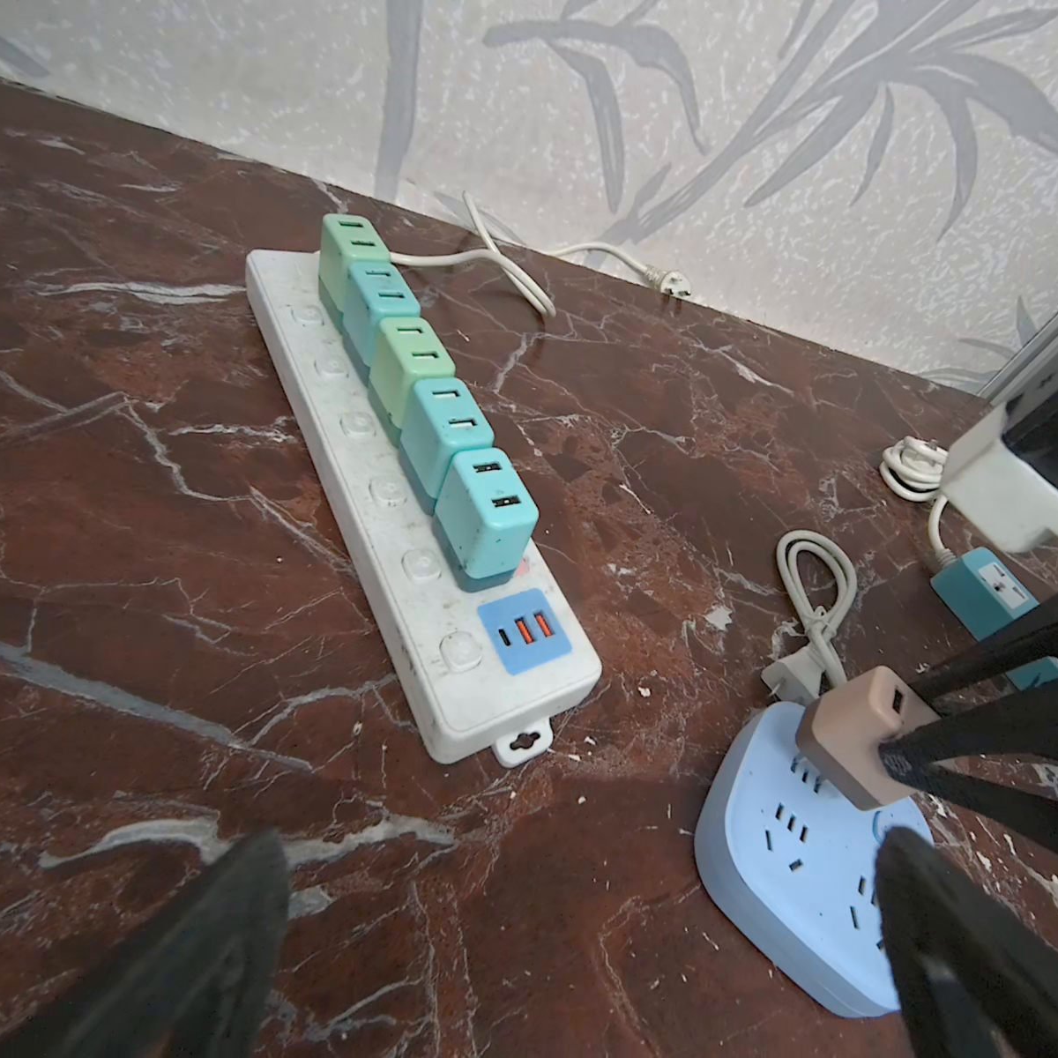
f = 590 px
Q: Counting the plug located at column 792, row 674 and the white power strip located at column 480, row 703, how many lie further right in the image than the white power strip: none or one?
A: One
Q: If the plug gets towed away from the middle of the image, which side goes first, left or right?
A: Right
